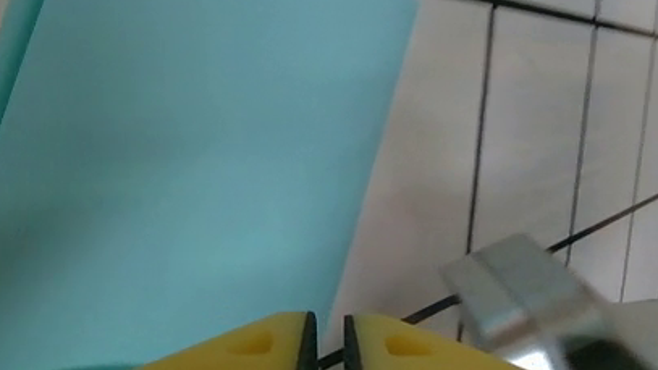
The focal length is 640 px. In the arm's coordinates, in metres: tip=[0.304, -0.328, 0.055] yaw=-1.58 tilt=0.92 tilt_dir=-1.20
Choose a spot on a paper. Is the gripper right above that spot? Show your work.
Paper: at (183, 144)
Where the gripper would land: (153, 266)
Offset right in the image ≈ 0.008 m
Offset up in the image ≈ 0.023 m
Image right, in the arm's axes = (cos(yaw), sin(yaw)) = (cos(-1.58), sin(-1.58)) = (-0.009, -1.000)
Image up, in the arm's axes = (-sin(yaw), cos(yaw)) = (1.000, -0.009)
Move = offset right × image right + offset up × image up = 0.008 × (-0.009, -1.000) + 0.023 × (1.000, -0.009) = (0.023, -0.008) m
Goal = tip + move = (0.304, -0.328) + (0.023, -0.008) = (0.327, -0.336) m
Distance to move = √(0.023² + (-0.008)²) = 0.024 m
Lined up (within 0.02 m)? 0.024 ≥ 0.02, so no
